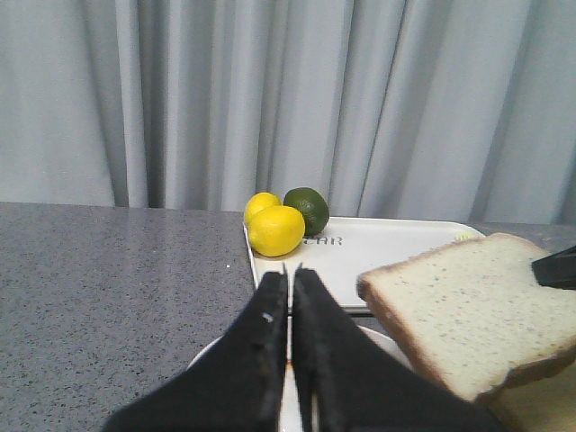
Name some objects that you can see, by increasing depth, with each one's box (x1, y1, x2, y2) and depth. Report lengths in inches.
1. yellow lemon: [248, 205, 305, 256], 21.6 in
2. yellow lemon: [244, 192, 282, 226], 24.6 in
3. yellow lemon: [284, 187, 329, 236], 24.8 in
4. white plate: [246, 217, 484, 313], 24.8 in

